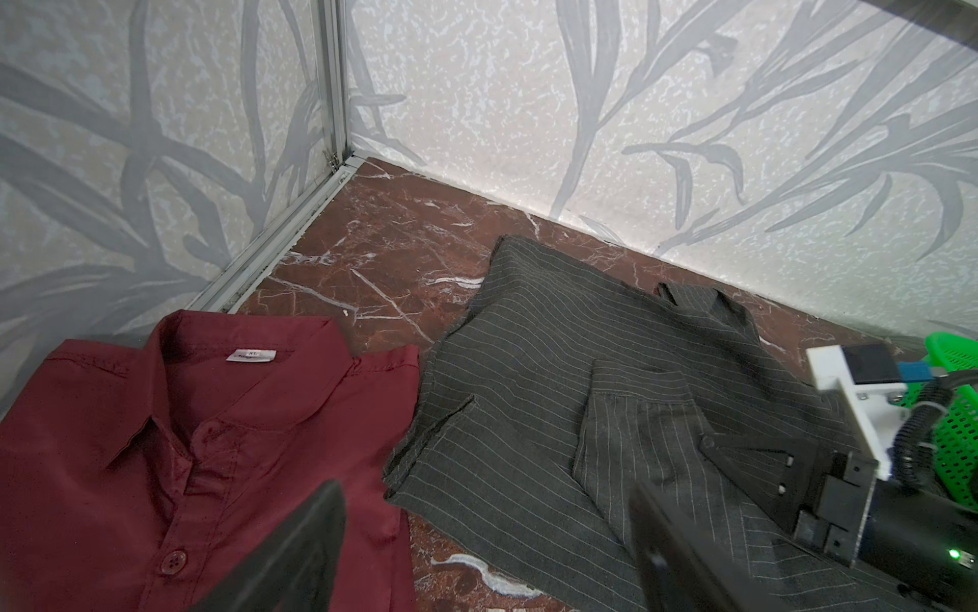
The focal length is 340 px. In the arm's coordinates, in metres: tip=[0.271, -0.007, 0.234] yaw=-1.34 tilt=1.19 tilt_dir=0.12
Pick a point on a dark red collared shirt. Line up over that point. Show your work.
Dark red collared shirt: at (164, 447)
Spot straight below the gripper: (409, 579)
Error right in the image ~ -0.179 m
Error up in the image ~ 0.065 m
Image right, in the arm's axes = (cos(yaw), sin(yaw)) = (cos(-1.34), sin(-1.34)) = (0.229, -0.973)
Image up, in the arm's axes = (-sin(yaw), cos(yaw)) = (0.973, 0.229)
Move = error right * image right + error up * image up = -0.179 * (0.229, -0.973) + 0.065 * (0.973, 0.229) = (0.022, 0.189) m
New position = tip + move = (0.271, -0.007) + (0.022, 0.189) = (0.293, 0.182) m
Distance to move = sqrt(0.022**2 + 0.189**2) = 0.190 m
Lined up before the move (within 0.02 m)? 0.190 >= 0.02, so no
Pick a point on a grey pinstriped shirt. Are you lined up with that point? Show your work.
Grey pinstriped shirt: at (582, 377)
Spot straight below the gripper: (409, 579)
Error right in the image ~ 0.180 m
Error up in the image ~ 0.183 m
Image right, in the arm's axes = (cos(yaw), sin(yaw)) = (cos(-1.34), sin(-1.34)) = (0.229, -0.973)
Image up, in the arm's axes = (-sin(yaw), cos(yaw)) = (0.973, 0.229)
Move = error right * image right + error up * image up = 0.180 * (0.229, -0.973) + 0.183 * (0.973, 0.229) = (0.219, -0.133) m
New position = tip + move = (0.271, -0.007) + (0.219, -0.133) = (0.490, -0.140) m
Distance to move = sqrt(0.219**2 + (-0.133)**2) = 0.256 m
Lined up (within 0.02 m)? 0.256 >= 0.02, so no
